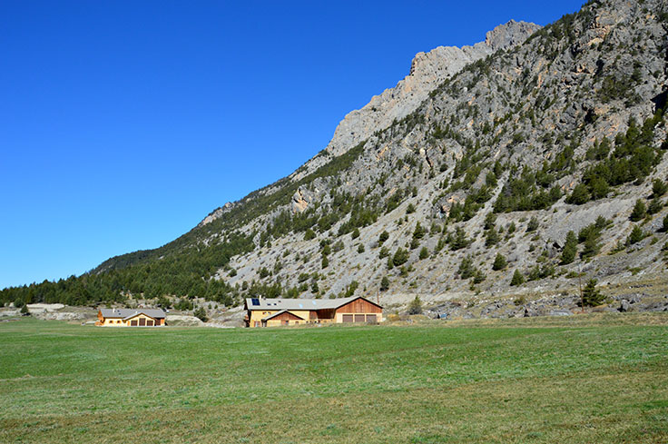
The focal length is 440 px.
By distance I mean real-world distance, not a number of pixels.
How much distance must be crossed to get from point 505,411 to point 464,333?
89.9 ft

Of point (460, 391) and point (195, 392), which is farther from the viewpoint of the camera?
point (195, 392)

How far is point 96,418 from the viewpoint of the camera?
18047 mm

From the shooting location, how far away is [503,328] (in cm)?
4369

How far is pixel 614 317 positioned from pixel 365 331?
83.6 feet

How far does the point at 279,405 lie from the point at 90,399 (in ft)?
33.4

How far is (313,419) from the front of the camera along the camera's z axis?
53.9 ft

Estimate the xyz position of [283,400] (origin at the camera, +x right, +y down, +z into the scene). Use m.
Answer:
(-2.28, 8.11, 19.98)

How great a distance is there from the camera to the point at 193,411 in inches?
727

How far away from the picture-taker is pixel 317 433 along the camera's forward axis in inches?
569

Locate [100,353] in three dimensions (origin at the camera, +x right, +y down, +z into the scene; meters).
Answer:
(-21.86, 12.31, 41.22)

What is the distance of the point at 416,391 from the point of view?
65.8ft

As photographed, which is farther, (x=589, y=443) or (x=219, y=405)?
(x=219, y=405)

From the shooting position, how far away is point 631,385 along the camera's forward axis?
16.5m

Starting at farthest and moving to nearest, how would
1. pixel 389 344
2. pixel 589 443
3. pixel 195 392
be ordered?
pixel 389 344 > pixel 195 392 > pixel 589 443

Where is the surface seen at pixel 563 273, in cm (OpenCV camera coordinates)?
(3901, 881, 7500)

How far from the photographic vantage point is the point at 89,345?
48156 mm

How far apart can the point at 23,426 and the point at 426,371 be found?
745 inches

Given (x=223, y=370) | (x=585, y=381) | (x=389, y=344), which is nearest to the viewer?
(x=585, y=381)

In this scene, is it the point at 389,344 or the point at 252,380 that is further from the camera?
the point at 389,344

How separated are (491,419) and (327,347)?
2646cm

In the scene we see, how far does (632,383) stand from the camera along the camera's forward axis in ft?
54.8

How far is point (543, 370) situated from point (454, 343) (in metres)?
13.5
